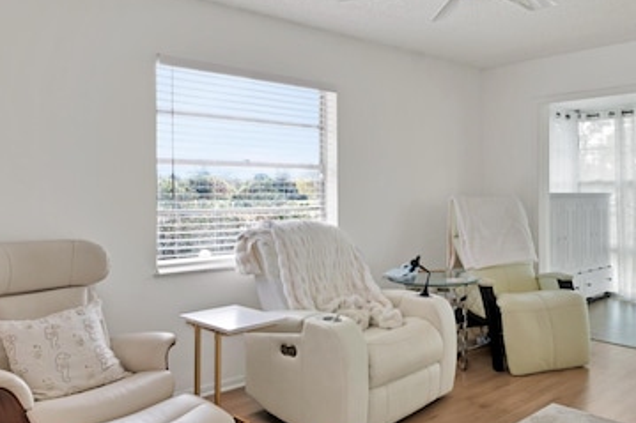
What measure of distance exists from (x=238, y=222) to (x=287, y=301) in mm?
781

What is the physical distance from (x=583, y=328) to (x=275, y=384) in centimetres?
221

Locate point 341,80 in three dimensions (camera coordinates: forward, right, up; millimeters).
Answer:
(4265, 194, 1025)

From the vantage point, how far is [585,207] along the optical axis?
545cm

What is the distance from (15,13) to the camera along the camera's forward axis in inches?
119

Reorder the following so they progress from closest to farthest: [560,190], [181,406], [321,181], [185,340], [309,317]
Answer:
[181,406], [309,317], [185,340], [321,181], [560,190]

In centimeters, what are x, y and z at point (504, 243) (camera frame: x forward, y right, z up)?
(443, 156, -27)

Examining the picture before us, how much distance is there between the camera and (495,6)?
3450 mm

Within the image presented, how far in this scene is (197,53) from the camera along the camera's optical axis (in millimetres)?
3593

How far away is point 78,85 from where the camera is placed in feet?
10.5

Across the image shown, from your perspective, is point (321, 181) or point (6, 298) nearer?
point (6, 298)

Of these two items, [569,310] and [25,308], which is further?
[569,310]

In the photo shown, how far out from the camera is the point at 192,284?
142 inches

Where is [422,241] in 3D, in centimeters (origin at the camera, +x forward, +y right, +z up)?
(482, 95, -27)

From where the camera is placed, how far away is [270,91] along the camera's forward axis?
3941mm

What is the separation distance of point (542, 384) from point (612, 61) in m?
2.74

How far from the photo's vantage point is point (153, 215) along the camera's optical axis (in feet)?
11.3

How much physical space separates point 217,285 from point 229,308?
61cm

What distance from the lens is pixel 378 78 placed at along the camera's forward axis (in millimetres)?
4501

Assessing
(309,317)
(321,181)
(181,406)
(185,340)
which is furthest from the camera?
(321,181)

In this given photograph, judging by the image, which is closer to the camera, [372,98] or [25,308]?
[25,308]

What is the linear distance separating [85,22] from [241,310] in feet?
5.92

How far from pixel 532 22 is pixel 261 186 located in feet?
7.45
